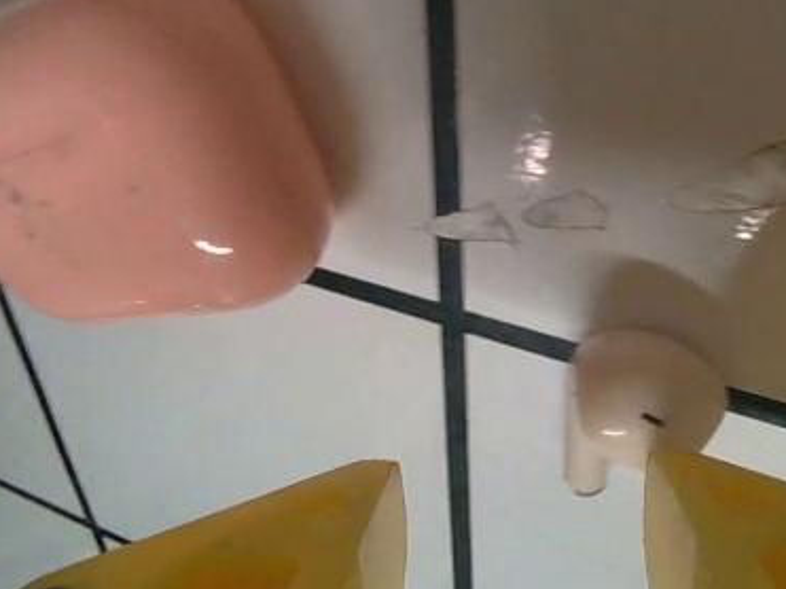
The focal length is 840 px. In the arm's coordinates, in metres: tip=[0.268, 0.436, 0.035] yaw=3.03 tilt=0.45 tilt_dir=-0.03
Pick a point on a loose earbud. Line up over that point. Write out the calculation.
Loose earbud: at (642, 399)
Spot straight below the gripper: (565, 424)
Error right in the picture ≈ 0.009 m
Error up in the picture ≈ 0.006 m
Picture right, in the arm's axes = (cos(yaw), sin(yaw)) = (cos(3.03), sin(3.03)) = (-0.994, 0.111)
Picture up, in the arm's axes = (-sin(yaw), cos(yaw)) = (-0.111, -0.994)
Move = error right × picture right + error up × picture up = 0.009 × (-0.994, 0.111) + 0.006 × (-0.111, -0.994) = (-0.010, -0.005) m
Target = tip + move = (0.268, 0.436) + (-0.010, -0.005) = (0.258, 0.431) m
Distance to move = √((-0.010)² + (-0.005)²) = 0.011 m
Already lined up (within 0.02 m)? 0.011 < 0.02, so yes
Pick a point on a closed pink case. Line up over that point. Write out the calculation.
Closed pink case: at (113, 140)
Spot straight below the gripper: (565, 424)
Error right in the picture ≈ -0.050 m
Error up in the picture ≈ 0.036 m
Picture right, in the arm's axes = (cos(yaw), sin(yaw)) = (cos(3.03), sin(3.03)) = (-0.994, 0.111)
Picture up, in the arm's axes = (-sin(yaw), cos(yaw)) = (-0.111, -0.994)
Move = error right × picture right + error up × picture up = -0.050 × (-0.994, 0.111) + 0.036 × (-0.111, -0.994) = (0.046, -0.041) m
Target = tip + move = (0.268, 0.436) + (0.046, -0.041) = (0.314, 0.395) m
Distance to move = √(0.046² + (-0.041)²) = 0.062 m
Already lined up (within 0.02 m)? 0.062 ≥ 0.02, so no
